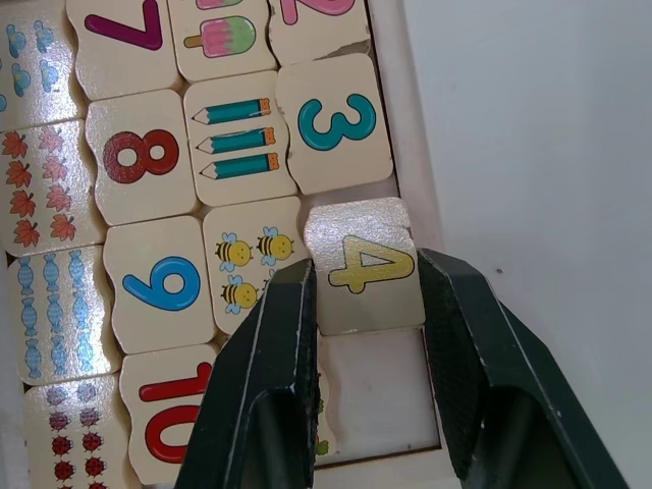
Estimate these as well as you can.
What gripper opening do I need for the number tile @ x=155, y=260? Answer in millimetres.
I'd put it at 26 millimetres.
